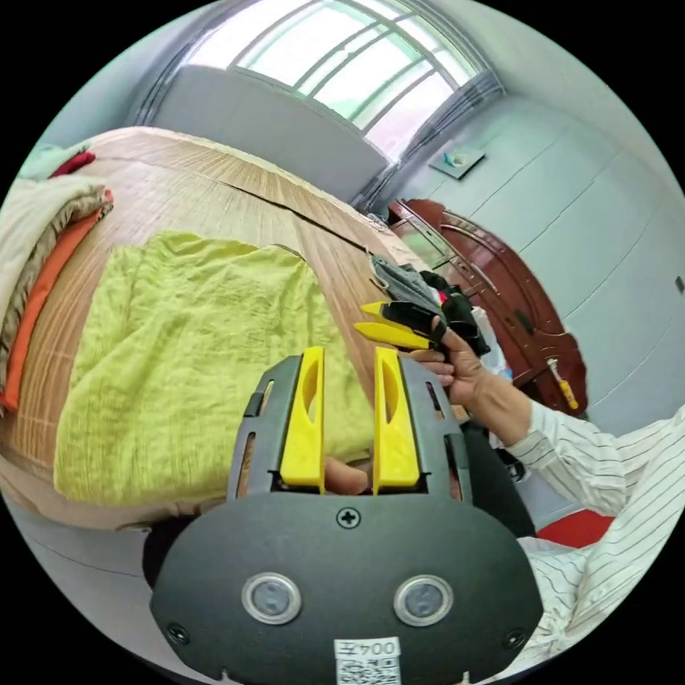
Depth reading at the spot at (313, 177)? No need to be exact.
~199cm
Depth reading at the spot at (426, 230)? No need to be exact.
~179cm
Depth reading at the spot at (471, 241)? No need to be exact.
~157cm
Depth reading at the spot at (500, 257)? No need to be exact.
~136cm
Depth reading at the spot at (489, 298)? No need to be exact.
~127cm
